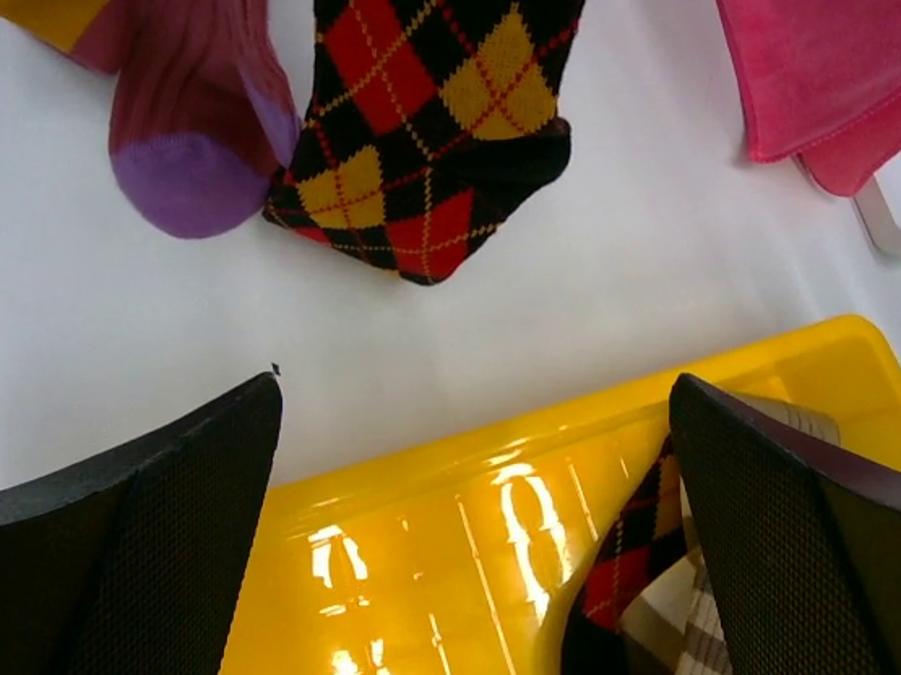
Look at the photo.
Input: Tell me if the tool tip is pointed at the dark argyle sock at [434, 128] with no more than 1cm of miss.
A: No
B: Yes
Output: A
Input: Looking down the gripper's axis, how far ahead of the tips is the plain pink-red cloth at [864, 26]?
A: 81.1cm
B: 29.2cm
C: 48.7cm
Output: B
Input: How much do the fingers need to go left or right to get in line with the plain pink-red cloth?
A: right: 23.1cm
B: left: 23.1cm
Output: A
